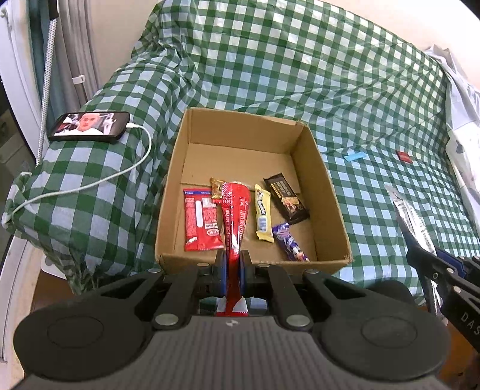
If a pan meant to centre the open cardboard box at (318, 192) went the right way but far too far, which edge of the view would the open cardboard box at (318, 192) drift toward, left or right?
left
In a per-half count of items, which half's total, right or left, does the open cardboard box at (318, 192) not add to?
left
